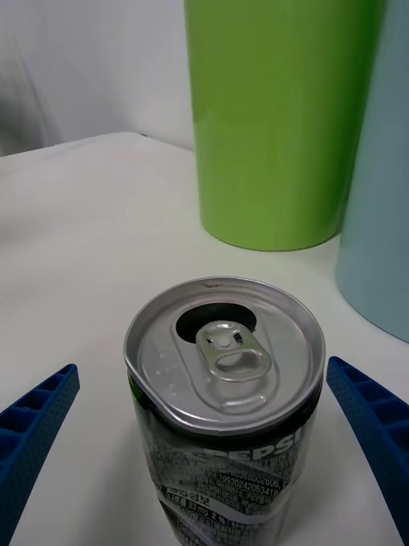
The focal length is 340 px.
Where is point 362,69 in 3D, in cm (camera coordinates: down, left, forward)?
(-14.4, -11.3, 23.1)

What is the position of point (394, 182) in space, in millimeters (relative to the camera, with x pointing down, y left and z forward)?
(-52, -107, 184)

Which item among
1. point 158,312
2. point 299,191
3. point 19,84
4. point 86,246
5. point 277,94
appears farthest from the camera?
point 19,84

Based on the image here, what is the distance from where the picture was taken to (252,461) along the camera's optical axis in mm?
80

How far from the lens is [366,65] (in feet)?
0.757

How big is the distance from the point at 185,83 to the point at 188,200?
25.0 cm

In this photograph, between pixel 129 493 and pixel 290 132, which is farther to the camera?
pixel 290 132

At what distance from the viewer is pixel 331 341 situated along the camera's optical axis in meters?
0.219

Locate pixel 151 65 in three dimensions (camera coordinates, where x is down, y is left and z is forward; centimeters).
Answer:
(-37.3, 8.8, 58.9)

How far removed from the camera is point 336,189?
0.943 ft

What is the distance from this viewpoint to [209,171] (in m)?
0.298

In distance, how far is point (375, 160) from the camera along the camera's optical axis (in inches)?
7.61

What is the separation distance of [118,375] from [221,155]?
18.9 centimetres

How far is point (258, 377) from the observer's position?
80mm

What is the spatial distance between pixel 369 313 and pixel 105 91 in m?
0.776

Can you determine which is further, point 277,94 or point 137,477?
point 277,94

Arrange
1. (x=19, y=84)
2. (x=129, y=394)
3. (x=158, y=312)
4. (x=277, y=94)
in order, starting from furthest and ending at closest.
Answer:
(x=19, y=84)
(x=277, y=94)
(x=129, y=394)
(x=158, y=312)

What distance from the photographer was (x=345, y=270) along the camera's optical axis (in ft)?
0.812

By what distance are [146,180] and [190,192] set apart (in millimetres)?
85

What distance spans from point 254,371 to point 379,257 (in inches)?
6.49

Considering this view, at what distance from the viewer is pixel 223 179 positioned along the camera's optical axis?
28.9 centimetres

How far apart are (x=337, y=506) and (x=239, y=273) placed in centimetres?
17.9

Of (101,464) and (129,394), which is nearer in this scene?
(101,464)
